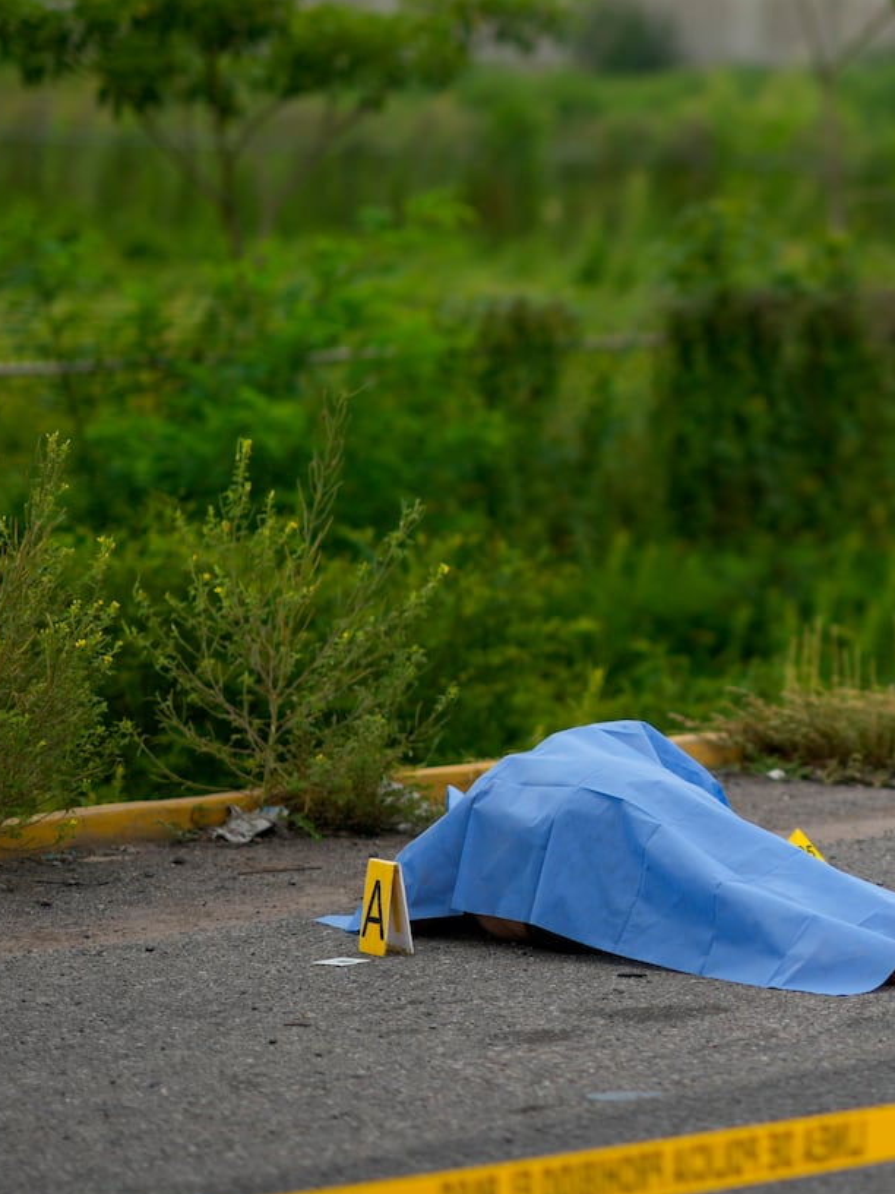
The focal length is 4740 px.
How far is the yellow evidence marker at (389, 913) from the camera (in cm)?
1285.9
